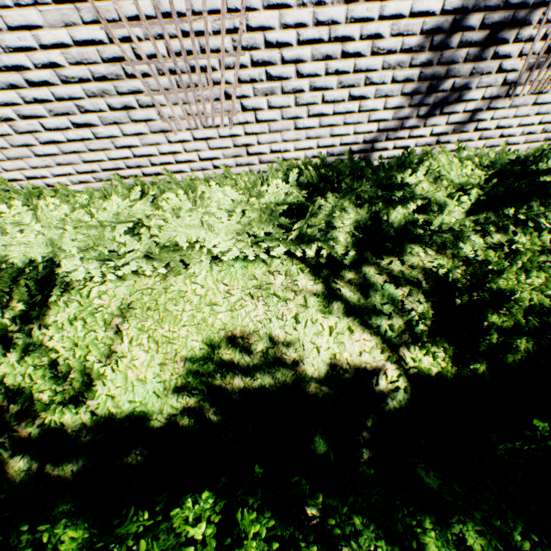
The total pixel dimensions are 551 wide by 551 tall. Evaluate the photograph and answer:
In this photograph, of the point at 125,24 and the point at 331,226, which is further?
the point at 331,226

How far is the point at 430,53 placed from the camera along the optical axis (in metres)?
2.40

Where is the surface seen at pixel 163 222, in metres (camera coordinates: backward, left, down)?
(-2.67, 1.09, -0.51)

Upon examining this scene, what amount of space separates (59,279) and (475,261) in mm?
4612

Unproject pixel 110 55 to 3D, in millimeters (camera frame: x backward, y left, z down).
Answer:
(-2119, 1268, -1692)

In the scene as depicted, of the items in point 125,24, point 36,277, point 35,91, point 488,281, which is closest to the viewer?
point 125,24

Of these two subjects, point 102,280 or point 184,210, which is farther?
point 102,280

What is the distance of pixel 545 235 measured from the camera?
3.54 meters

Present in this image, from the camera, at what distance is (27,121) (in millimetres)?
2426

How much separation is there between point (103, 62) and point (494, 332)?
15.2 feet

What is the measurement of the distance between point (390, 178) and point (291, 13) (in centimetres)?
160

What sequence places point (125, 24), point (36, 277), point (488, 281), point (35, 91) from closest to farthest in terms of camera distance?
point (125, 24) < point (35, 91) < point (36, 277) < point (488, 281)

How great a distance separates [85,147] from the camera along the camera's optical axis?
2680mm

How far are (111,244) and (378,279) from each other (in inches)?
115

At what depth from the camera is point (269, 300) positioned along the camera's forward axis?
126 inches

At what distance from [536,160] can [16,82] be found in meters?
5.06

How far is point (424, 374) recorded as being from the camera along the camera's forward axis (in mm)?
3027

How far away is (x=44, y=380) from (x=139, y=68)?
320 centimetres

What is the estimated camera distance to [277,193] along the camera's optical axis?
272 centimetres

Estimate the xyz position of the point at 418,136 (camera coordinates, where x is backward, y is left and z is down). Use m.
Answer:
(-3.07, -1.60, -1.55)

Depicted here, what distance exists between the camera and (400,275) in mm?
3227

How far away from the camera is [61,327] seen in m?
3.04

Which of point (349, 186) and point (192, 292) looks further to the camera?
point (192, 292)
